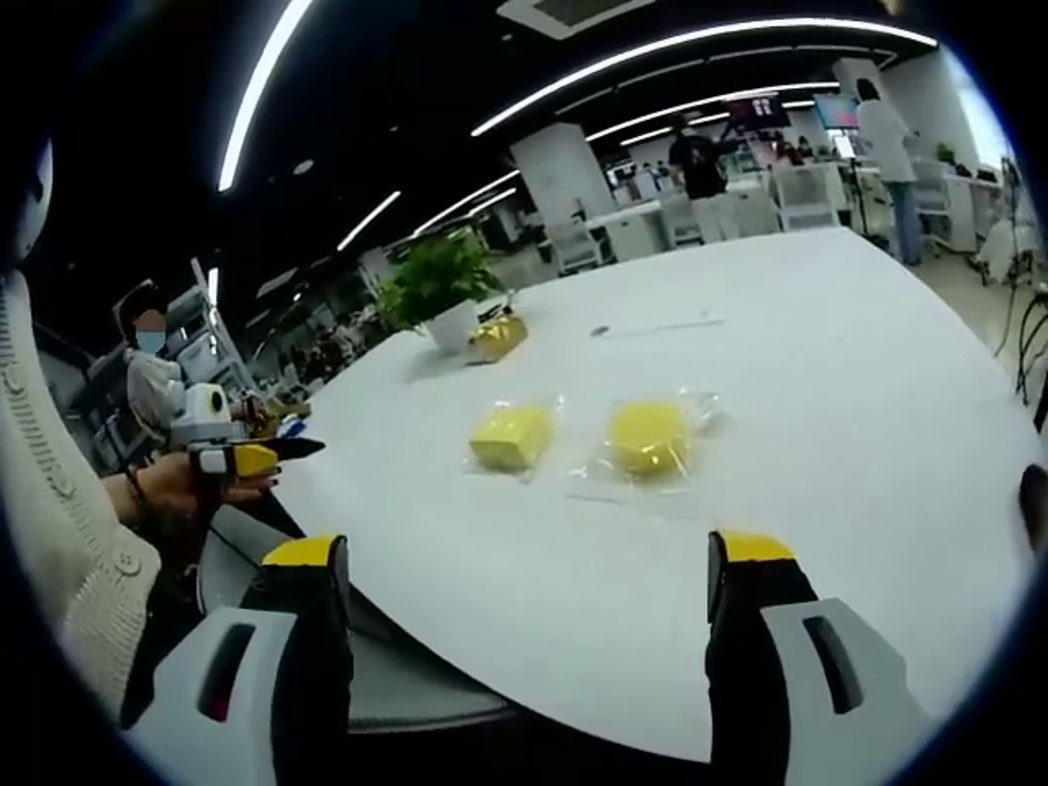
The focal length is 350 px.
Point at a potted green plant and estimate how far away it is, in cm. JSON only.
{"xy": [434, 287], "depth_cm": 85.6}
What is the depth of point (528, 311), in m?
1.065
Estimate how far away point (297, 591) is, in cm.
6.0
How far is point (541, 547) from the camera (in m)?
0.295
